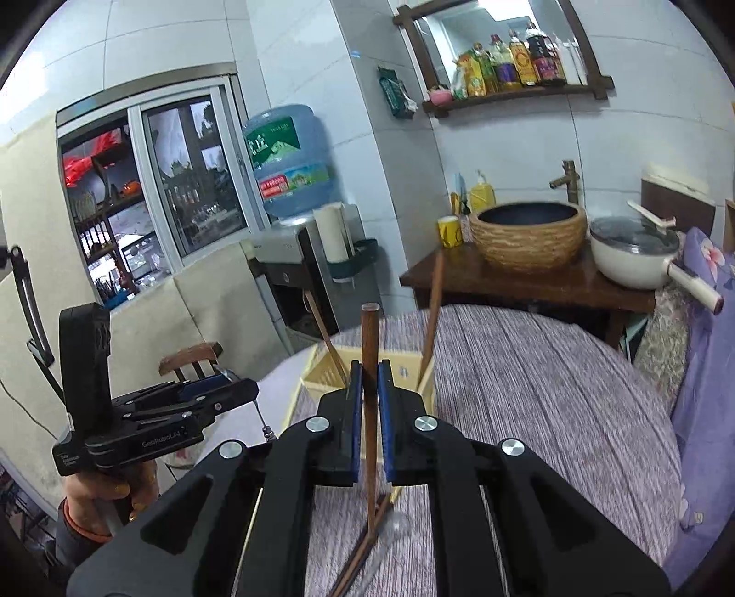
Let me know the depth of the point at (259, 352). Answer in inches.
43.4 in
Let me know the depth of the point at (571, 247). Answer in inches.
23.7 in
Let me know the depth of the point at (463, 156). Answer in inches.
39.6 in
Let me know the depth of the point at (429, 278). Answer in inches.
34.0 in
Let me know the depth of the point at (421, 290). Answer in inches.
38.3 in
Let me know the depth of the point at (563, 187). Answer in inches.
31.4 in
